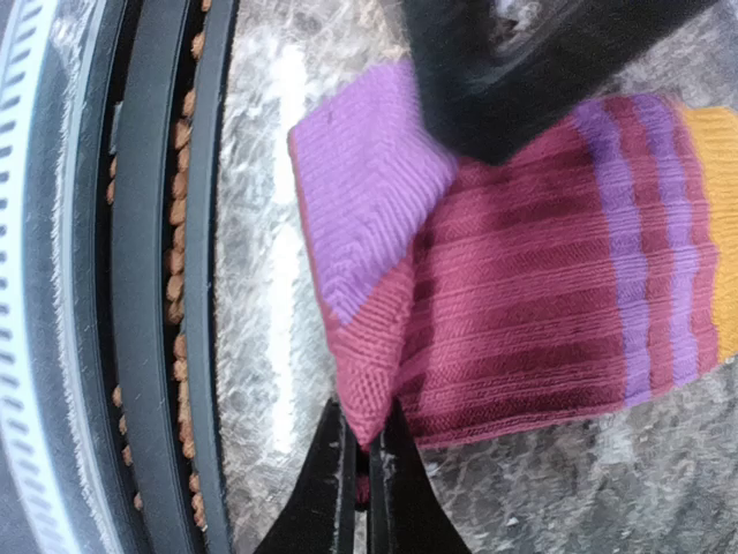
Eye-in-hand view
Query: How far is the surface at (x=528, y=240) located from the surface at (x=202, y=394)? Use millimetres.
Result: 105 mm.
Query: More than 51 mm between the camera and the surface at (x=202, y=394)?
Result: Yes.
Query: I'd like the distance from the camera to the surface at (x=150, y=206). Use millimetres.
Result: 111 mm.
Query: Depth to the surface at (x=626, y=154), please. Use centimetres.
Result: 8.7 cm.
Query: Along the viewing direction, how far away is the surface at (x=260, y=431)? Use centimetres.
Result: 11.4 cm.
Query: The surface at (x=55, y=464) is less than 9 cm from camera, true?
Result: No.
